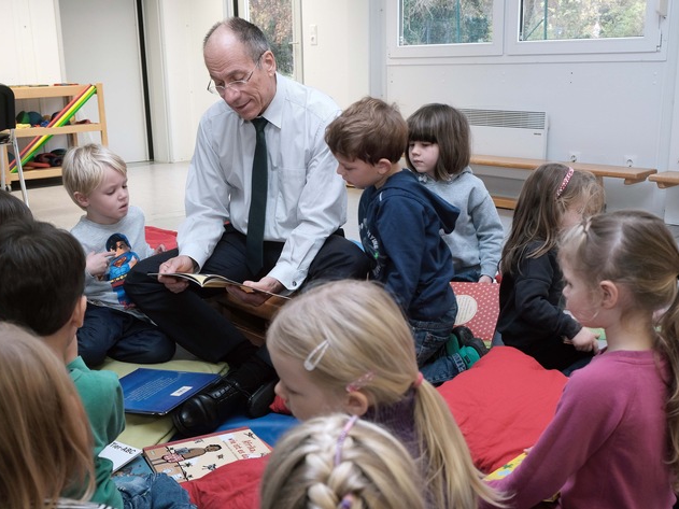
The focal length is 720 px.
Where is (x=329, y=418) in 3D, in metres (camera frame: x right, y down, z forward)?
(-0.01, 0.19, 0.83)

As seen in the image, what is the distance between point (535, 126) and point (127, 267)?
12.2 feet

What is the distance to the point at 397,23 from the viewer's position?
6296mm

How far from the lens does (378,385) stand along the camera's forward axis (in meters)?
1.09

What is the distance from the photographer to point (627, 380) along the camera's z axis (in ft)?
4.08

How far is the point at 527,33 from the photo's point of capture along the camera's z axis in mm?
5447

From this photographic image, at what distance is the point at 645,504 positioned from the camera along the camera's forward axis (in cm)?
130

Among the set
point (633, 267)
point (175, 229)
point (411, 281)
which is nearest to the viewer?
point (633, 267)

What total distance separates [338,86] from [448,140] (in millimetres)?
4092

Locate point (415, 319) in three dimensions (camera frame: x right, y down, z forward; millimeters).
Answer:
(242, 205, 2291)

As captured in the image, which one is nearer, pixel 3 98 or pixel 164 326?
pixel 164 326

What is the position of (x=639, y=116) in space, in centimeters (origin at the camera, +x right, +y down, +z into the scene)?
(203, -93, 485)

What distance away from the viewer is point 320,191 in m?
2.56

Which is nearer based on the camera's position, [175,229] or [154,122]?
[175,229]

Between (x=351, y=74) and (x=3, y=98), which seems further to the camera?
(x=351, y=74)

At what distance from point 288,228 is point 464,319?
72 cm

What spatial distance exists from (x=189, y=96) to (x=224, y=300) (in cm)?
630

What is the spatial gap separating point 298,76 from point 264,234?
501cm

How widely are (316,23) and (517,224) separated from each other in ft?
16.7

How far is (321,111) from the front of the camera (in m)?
2.62

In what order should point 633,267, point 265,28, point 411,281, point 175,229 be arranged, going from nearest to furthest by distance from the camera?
1. point 633,267
2. point 411,281
3. point 175,229
4. point 265,28

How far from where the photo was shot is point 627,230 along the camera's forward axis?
1.32 meters

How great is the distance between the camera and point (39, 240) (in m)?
1.49
